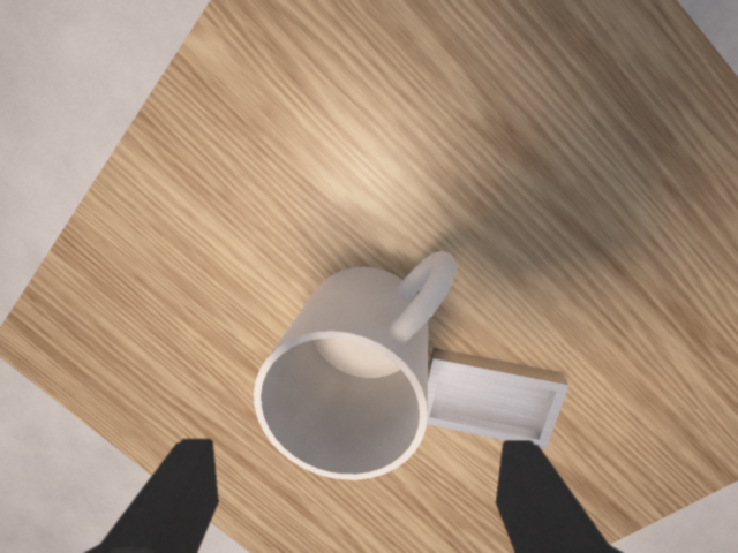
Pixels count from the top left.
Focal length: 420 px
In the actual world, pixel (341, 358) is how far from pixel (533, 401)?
11.7cm
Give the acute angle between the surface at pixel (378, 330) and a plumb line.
0 deg
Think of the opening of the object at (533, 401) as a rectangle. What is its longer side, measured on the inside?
6.6cm
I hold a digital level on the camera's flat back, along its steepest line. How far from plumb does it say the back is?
69 deg
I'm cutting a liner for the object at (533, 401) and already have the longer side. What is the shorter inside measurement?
3.5cm
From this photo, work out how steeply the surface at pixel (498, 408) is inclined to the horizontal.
0 deg
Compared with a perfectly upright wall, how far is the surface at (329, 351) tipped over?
89 deg
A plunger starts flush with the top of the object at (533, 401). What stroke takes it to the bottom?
0.8cm
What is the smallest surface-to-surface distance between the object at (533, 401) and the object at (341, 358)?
0.5cm
